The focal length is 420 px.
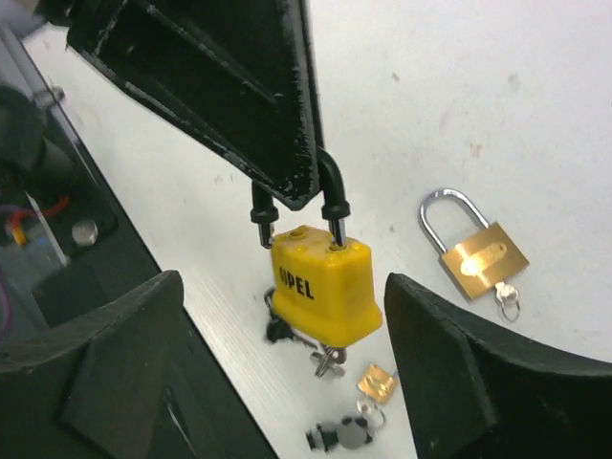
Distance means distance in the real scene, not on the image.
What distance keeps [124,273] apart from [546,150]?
470mm

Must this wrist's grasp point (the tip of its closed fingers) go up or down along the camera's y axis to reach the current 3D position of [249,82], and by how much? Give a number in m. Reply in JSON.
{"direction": "up", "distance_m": 0.063}

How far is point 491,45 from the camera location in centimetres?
48.4

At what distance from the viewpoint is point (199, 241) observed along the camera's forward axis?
453 millimetres

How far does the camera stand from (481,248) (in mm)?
401

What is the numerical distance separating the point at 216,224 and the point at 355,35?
0.285 m

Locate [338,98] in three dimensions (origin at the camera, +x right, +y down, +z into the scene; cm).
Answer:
(3.7, -15.3, 48.5)

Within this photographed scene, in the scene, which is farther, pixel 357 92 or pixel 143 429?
pixel 357 92

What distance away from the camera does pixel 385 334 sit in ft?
1.327

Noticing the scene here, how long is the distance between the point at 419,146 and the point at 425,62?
110mm

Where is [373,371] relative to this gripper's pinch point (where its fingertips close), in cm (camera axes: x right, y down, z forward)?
(7.1, 11.4, 24.0)

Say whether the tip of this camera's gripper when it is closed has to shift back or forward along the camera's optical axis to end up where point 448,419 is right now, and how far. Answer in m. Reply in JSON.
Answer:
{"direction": "back", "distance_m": 0.056}

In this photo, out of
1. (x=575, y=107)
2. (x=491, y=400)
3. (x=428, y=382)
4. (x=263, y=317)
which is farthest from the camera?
(x=575, y=107)

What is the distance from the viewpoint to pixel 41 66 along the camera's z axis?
55.1cm

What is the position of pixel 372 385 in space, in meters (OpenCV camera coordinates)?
(0.061, 0.144, 0.383)

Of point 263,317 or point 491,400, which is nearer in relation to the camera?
point 491,400

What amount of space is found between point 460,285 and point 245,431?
0.247m

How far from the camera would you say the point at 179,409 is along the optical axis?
40.2cm

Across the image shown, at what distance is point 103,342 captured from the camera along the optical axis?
0.085 meters

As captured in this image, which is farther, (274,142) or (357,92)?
(357,92)

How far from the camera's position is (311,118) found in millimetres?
131

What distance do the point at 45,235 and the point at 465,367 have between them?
51.7cm

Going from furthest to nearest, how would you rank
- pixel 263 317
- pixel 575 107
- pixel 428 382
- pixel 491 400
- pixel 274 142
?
1. pixel 575 107
2. pixel 263 317
3. pixel 274 142
4. pixel 428 382
5. pixel 491 400

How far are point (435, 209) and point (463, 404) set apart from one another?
0.367 meters

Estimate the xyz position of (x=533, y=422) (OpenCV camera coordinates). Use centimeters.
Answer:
(3.4, 2.9, 6.2)

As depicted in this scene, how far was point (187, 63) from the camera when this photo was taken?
4.97 inches

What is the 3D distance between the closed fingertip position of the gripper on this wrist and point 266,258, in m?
0.291
